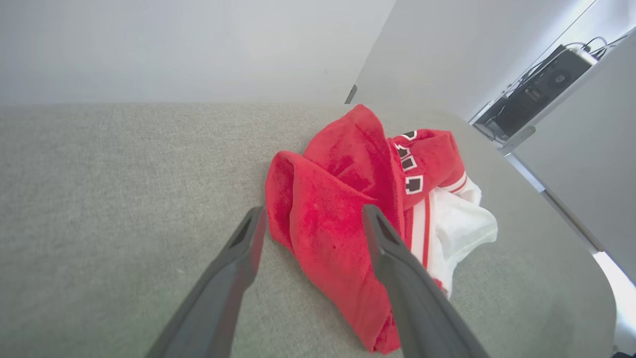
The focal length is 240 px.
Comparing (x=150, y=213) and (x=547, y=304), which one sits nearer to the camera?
(x=150, y=213)

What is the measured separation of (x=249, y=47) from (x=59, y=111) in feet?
0.925

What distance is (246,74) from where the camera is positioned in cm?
45.5

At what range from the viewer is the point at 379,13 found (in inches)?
18.59

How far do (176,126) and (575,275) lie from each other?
23.90 inches

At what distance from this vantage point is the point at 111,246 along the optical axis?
0.530ft

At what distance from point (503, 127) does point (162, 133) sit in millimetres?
1965

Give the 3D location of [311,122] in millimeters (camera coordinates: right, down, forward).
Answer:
(-7, -69, 348)

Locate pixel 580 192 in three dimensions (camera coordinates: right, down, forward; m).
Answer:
(1.272, 0.107, 1.111)

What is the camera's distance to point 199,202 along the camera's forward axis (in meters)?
0.205

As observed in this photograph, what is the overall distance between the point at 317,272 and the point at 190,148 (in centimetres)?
17.2

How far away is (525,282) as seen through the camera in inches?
11.71

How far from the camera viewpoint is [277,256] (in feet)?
0.646

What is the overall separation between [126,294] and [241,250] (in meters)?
0.129

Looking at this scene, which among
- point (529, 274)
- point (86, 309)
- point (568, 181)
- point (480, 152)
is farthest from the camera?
point (568, 181)

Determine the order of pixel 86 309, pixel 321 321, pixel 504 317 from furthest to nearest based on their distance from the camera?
pixel 504 317 → pixel 321 321 → pixel 86 309

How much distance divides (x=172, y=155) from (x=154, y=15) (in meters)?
0.236

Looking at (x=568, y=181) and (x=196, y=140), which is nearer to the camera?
(x=196, y=140)

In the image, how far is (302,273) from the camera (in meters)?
0.195

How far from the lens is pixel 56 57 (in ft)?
1.008

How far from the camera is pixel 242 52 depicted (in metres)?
0.419

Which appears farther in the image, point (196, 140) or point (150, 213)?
point (196, 140)

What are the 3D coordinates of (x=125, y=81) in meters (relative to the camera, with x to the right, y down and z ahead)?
(-0.296, -0.137, 0.371)
